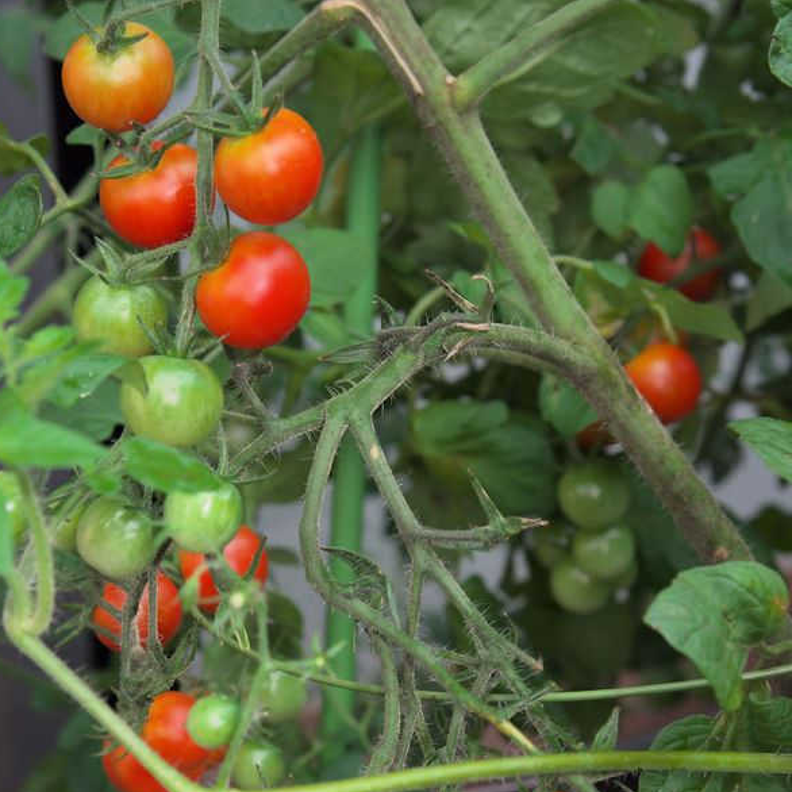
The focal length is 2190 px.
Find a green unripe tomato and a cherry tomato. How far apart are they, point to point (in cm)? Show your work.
Green unripe tomato: at (172, 400), depth: about 49.9 cm
Cherry tomato: at (254, 293), depth: about 53.0 cm
Gap across the image: about 3.3 cm
Depth gap = 53.0 - 49.9 = 3.1 cm
Total distance = sqrt(gap across the image^2 + depth gap^2) = sqrt(3.3^2 + 3.1^2) = 4.5 cm
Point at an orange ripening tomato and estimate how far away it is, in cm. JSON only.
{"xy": [270, 169], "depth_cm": 52.0}
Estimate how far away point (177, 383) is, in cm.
49.9
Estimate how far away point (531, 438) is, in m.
0.767
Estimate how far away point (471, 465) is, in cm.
77.1
